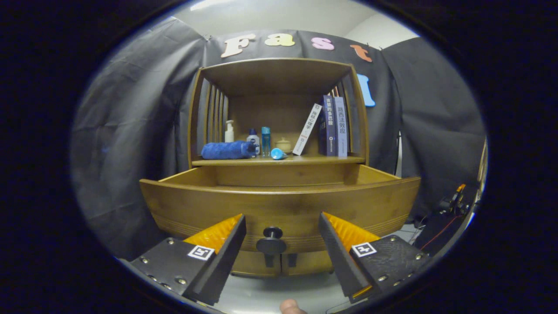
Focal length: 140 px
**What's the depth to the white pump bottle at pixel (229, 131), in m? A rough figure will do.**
0.62 m

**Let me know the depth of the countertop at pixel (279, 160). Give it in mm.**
393 mm

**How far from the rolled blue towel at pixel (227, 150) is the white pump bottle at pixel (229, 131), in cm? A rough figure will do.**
23 cm

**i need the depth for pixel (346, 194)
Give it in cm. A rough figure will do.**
15 cm

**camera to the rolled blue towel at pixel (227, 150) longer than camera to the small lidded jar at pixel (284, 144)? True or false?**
false

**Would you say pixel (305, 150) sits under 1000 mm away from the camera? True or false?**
true

